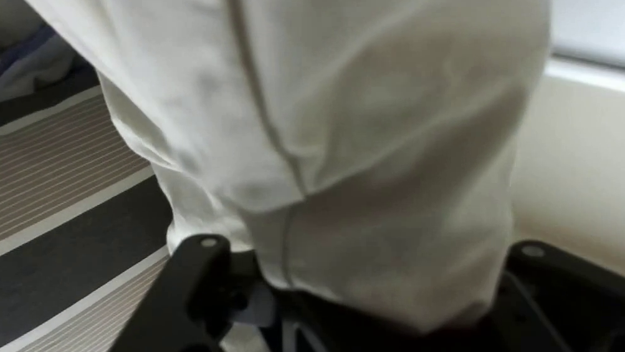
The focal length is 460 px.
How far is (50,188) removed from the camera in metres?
0.376

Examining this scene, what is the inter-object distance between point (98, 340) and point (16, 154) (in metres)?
0.170

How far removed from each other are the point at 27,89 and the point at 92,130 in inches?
3.95

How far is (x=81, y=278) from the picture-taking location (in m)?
0.365

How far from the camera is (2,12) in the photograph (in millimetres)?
388

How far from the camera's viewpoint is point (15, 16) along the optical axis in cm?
40.0

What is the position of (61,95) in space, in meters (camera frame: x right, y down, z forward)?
(-0.247, -0.080, 0.439)

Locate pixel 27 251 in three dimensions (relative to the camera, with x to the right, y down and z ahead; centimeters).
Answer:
(-22.7, 6.0, 35.7)

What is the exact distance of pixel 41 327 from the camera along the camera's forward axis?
354 millimetres

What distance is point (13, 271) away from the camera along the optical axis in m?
0.352

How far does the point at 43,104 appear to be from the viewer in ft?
1.395

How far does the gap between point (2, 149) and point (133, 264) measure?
0.146 meters

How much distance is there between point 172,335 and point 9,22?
0.434 metres

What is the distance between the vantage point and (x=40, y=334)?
361mm

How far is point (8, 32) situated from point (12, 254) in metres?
0.208

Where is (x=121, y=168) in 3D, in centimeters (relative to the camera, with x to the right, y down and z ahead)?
(-17.1, -0.6, 40.3)

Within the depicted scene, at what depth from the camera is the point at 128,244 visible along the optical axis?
380 mm
